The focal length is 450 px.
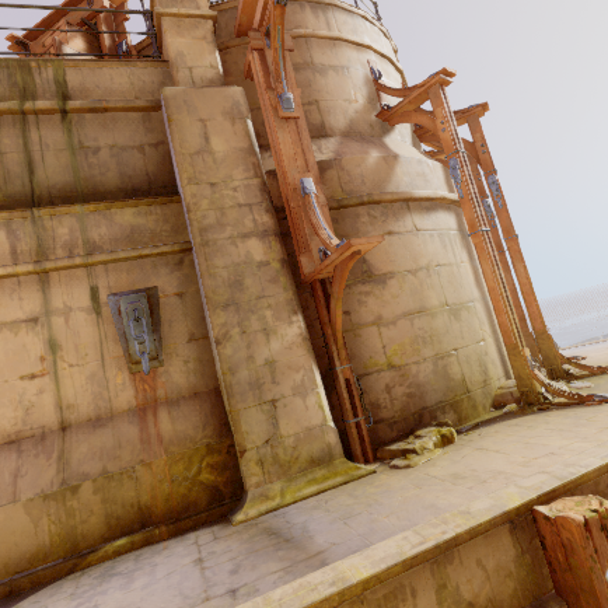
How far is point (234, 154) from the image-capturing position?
5.91 metres

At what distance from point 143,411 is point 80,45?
5867 millimetres

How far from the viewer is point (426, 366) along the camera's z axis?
6.02 m

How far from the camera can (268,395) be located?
5.14m

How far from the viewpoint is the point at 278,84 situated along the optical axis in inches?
220

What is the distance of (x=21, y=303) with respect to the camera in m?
5.20

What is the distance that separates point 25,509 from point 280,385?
2.63 meters

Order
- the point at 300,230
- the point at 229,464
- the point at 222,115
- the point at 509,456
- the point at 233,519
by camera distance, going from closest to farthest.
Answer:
the point at 509,456, the point at 233,519, the point at 229,464, the point at 300,230, the point at 222,115

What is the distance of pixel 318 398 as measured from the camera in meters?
5.26

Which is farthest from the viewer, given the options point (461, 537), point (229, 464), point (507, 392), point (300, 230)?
point (507, 392)

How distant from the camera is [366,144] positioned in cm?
667

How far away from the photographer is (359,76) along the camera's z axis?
719cm

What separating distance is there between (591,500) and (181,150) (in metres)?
5.56

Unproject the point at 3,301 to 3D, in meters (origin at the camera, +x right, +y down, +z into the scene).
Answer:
(-3.26, -0.04, 5.16)

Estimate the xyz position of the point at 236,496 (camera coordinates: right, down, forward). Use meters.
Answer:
(-0.71, 2.06, 5.05)

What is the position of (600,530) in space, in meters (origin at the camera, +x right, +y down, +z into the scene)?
(1.95, 1.48, 2.90)

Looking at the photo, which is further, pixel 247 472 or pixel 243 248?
pixel 243 248

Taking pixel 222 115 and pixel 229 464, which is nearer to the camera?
pixel 229 464

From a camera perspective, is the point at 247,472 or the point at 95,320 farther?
the point at 95,320

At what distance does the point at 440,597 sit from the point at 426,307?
3815 mm

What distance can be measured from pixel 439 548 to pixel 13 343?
4686 millimetres

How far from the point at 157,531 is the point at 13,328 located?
2656 mm

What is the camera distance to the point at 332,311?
5.44m
